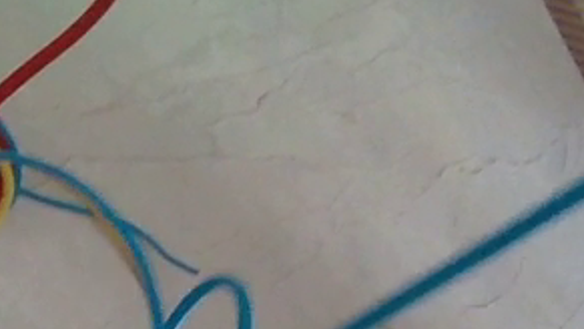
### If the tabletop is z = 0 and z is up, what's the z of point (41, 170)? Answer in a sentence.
Point (41, 170) is 0.0 cm above the tabletop.

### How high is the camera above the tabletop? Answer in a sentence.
The camera is 21.7 cm above the tabletop.

